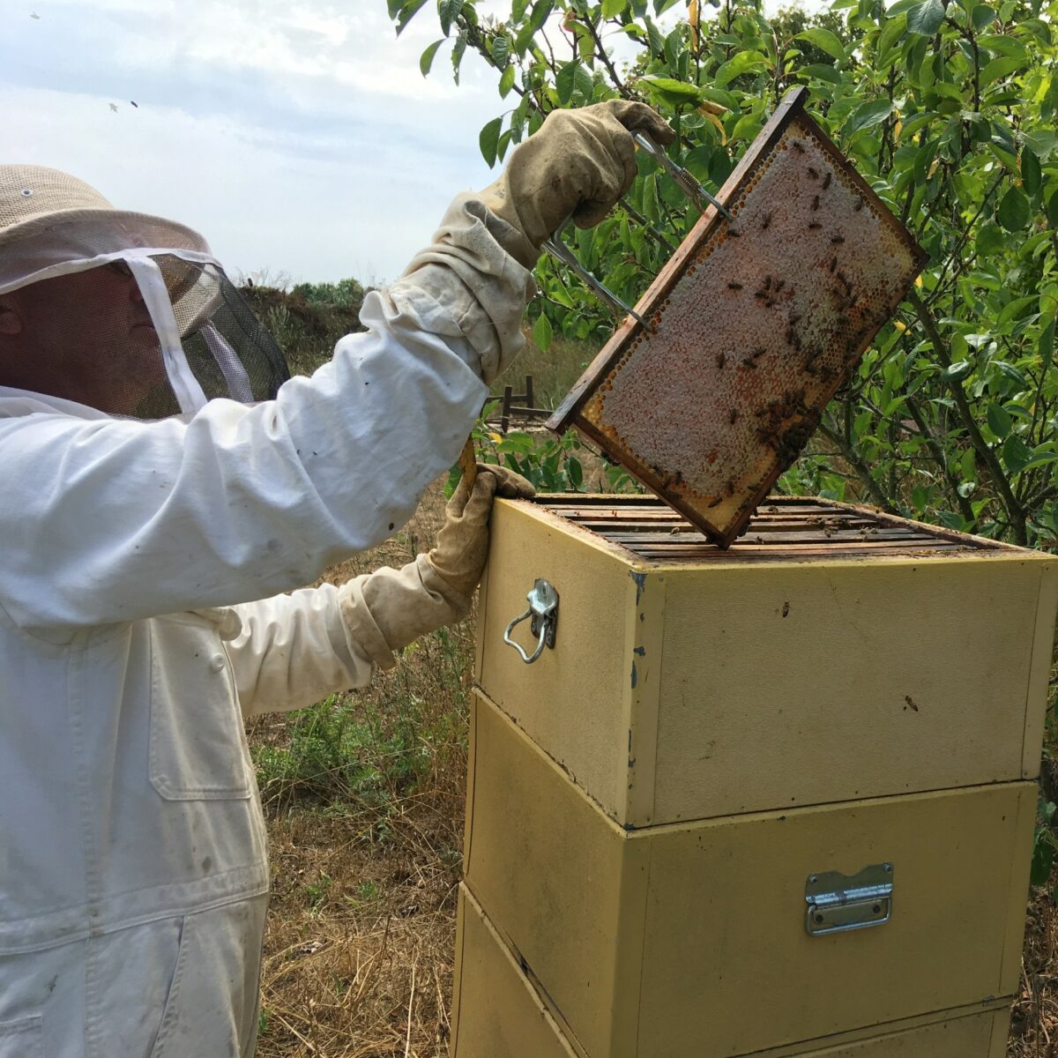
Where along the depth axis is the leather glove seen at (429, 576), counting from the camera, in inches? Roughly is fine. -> It's about 71 inches away.
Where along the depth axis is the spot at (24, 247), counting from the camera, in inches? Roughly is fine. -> It's about 57 inches away.
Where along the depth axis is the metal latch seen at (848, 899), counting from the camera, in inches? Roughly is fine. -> It's about 57 inches away.
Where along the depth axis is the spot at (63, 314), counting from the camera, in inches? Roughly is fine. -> It's about 59 inches away.
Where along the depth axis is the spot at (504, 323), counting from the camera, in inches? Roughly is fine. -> It's about 55 inches away.
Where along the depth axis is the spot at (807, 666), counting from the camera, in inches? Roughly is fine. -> It's about 55 inches away.
